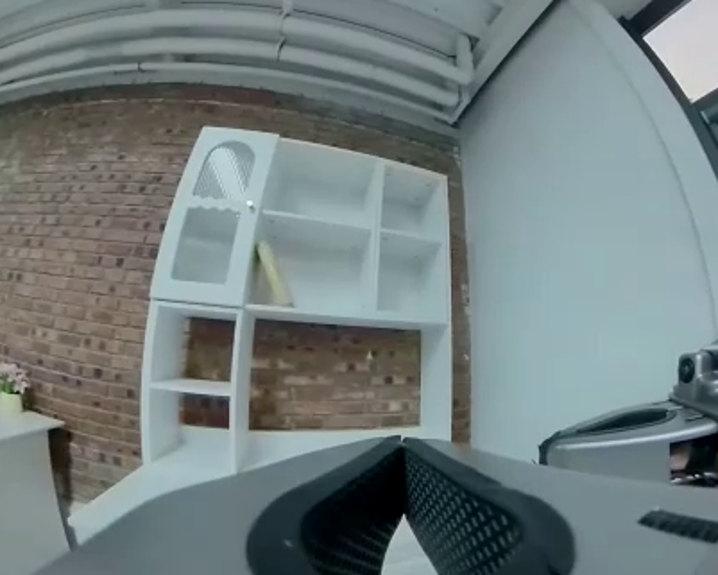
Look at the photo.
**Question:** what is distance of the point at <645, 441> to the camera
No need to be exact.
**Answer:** 8cm

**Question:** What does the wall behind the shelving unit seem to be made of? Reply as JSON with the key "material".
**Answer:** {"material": "brick"}

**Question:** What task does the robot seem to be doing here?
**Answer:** Unclear, perhaps tidying or fetching from shelves

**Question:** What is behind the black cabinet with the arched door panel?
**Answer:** The cabinet is white; a brick wall is behind it

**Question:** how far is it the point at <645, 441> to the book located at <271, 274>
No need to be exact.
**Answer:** 91cm

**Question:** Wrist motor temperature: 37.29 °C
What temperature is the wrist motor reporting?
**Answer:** 37.29 °C

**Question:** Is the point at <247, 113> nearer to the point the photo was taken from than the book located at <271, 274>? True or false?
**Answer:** false

